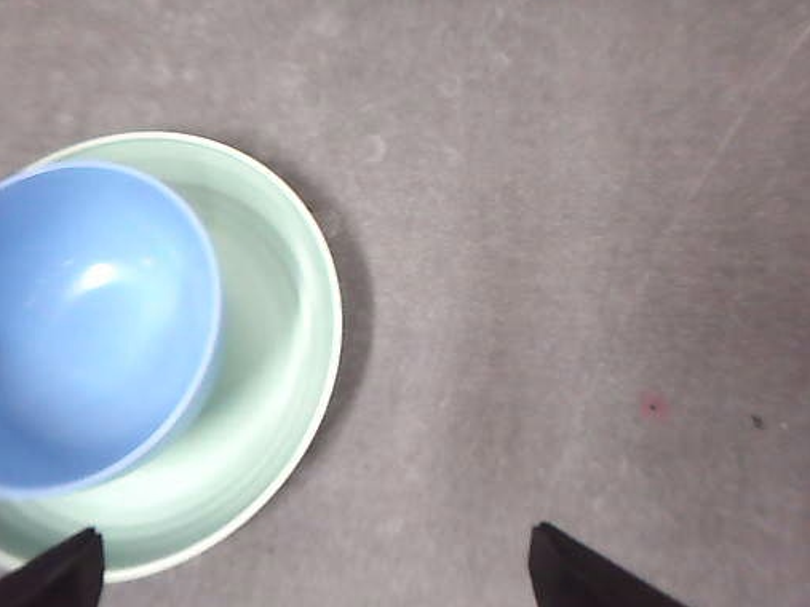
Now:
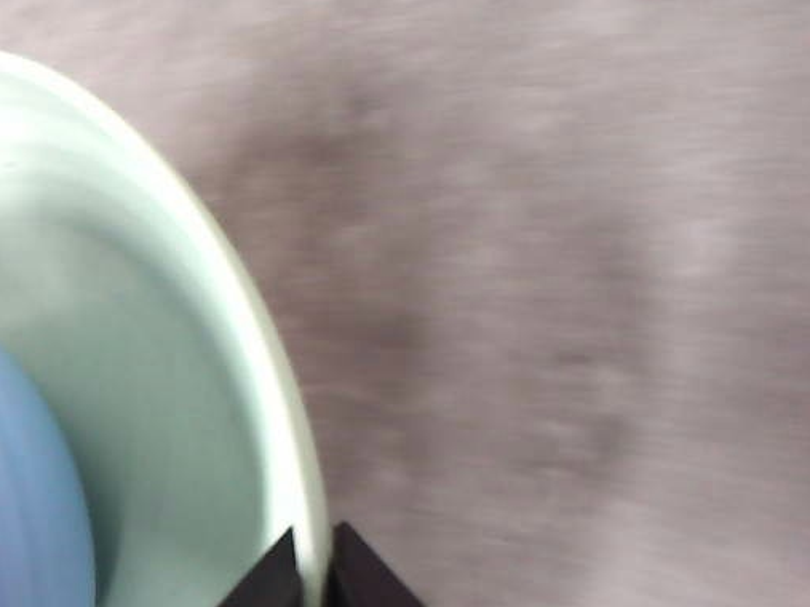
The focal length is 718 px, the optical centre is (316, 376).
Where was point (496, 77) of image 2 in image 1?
[258, 52]
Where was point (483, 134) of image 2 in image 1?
[251, 84]
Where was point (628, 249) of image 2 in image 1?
[334, 149]
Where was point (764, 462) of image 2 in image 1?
[402, 252]
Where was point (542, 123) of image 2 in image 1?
[286, 80]
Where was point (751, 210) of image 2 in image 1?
[395, 128]
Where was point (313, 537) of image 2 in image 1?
moved
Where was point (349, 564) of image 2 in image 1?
on the gripper
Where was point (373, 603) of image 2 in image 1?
on the gripper
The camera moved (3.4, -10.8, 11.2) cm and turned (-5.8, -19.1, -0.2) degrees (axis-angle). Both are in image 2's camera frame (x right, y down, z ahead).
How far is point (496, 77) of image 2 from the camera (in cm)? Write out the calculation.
Same point in image 1: (258, 52)
Lens distortion: small
With the camera's turn undone = (258, 52) rotated by (5.8, 19.1, 0.2) degrees = (507, -52)
Parallax in y = -52 - 77 = -129 px
Pixels from centre = -52 - 376 = -428 px
Depth = (focal length * move down - pixels from centre * move ahead) / parallax = (718 * (-10.8) - (-428) * 11.2) / (-129) = (-7754.4 - (-4793.6)) / (-129) = -2960.8 / (-129) = 23.0 cm
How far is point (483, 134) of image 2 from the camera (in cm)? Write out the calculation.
Same point in image 1: (251, 84)
Lens distortion: small
With the camera's turn undone = (251, 84) rotated by (5.8, 19.1, 0.2) degrees = (498, -14)
Parallax in y = -14 - 134 = -148 px
Pixels from centre = -14 - 376 = -390 px
Depth = (focal length * move down - pixels from centre * move ahead) / parallax = (718 * (-10.8) - (-390) * 11.2) / (-148) = (-7754.4 - (-4368)) / (-148) = -3386.4 / (-148) = 22.9 cm
